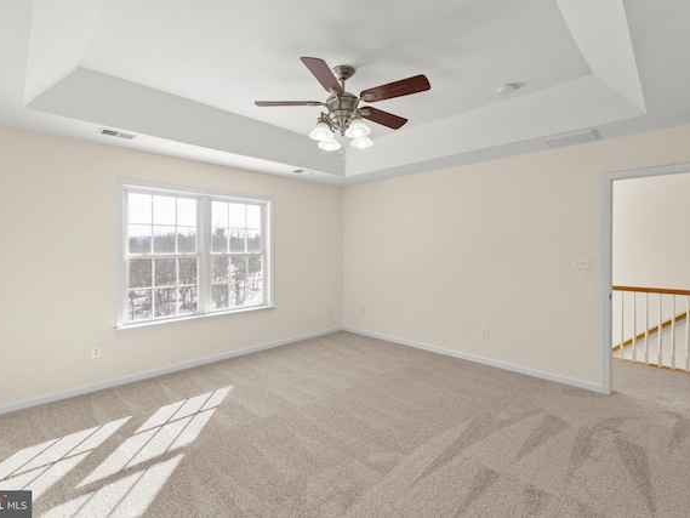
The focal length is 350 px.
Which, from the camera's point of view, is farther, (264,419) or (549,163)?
(549,163)

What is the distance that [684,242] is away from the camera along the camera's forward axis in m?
4.82

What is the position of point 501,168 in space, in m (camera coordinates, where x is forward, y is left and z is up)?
(4.16, -1.83, 1.07)

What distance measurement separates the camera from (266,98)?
3337 millimetres

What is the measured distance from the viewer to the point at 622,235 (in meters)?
5.20

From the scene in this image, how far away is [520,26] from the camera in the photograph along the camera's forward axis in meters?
2.31

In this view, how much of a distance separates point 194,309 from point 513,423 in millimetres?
3593

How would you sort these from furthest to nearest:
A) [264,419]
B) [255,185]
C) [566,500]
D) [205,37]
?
1. [255,185]
2. [264,419]
3. [205,37]
4. [566,500]

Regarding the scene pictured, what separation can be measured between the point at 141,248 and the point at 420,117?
3410 millimetres

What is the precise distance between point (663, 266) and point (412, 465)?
197 inches

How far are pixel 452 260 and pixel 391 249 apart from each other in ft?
3.28

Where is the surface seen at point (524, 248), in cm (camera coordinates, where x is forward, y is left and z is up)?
(404, -204, 13)

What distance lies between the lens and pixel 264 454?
2375mm

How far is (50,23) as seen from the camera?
1880 millimetres

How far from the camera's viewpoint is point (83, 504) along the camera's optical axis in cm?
188

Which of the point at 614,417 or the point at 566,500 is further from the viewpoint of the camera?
the point at 614,417

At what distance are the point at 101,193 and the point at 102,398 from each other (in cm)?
199

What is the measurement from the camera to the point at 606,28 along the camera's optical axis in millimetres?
1908

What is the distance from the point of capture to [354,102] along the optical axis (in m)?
2.47

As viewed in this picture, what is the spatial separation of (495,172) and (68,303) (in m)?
4.75

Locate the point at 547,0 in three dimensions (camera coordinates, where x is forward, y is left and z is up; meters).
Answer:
(2.08, -1.18, 1.51)

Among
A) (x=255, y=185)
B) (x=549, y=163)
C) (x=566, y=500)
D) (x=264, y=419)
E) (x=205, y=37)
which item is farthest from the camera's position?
(x=255, y=185)

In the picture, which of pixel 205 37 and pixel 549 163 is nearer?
pixel 205 37
